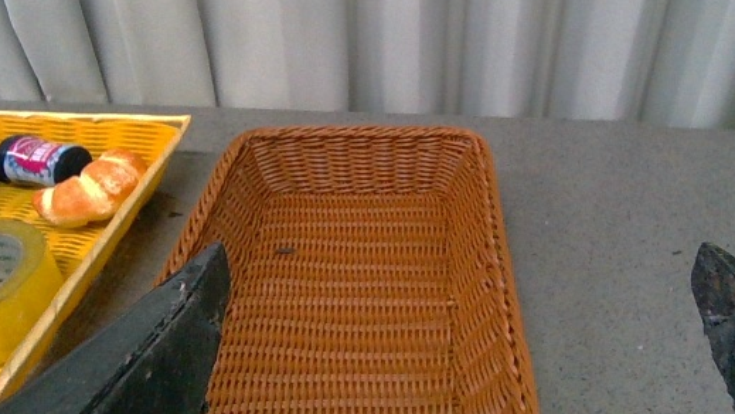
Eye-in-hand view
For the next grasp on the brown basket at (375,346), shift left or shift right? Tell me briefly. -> It's left for the brown basket.
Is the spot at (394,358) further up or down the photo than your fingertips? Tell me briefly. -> The spot at (394,358) is further down in the photo.
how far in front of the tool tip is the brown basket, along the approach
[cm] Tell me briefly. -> About 19.4 cm along the axis.
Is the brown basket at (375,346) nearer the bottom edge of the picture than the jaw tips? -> Yes.
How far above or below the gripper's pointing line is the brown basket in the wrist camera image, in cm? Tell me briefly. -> Target offset 26.4 cm down.
